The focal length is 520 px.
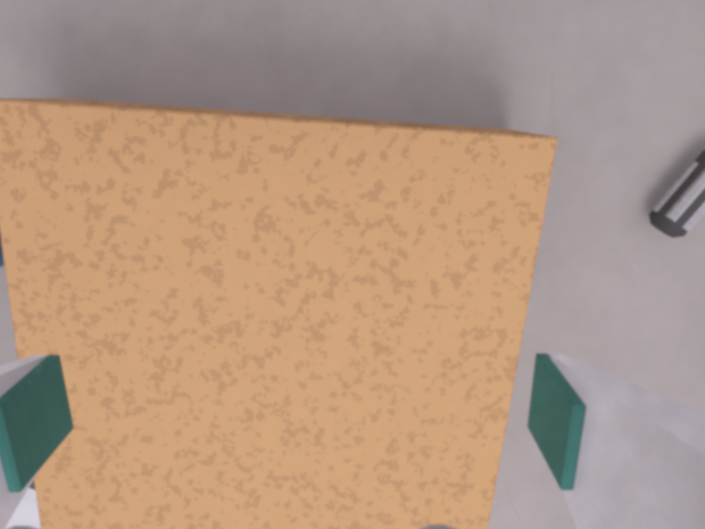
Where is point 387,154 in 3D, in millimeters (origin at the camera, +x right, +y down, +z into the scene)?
(12, -40, 189)

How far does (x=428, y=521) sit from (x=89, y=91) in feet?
0.811

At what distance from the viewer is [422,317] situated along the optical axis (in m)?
0.208

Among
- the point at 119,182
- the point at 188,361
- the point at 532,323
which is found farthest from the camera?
the point at 532,323

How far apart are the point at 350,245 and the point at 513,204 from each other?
6.3 centimetres

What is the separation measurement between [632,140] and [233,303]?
0.199 metres

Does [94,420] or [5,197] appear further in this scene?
[94,420]

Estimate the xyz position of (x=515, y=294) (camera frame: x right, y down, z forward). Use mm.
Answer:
(64, 12, 206)

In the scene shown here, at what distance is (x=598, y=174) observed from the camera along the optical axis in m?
0.253

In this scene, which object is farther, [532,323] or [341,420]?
[532,323]

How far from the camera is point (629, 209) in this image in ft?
0.847

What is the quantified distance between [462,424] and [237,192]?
13.4 centimetres

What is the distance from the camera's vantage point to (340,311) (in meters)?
0.206

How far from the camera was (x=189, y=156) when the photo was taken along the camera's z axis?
18.7 centimetres

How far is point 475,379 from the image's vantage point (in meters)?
0.217

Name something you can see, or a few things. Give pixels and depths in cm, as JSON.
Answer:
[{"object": "box", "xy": [267, 313], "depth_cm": 20.6}]

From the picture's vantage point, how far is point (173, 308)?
8.04 inches

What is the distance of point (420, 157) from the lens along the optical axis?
0.189 meters
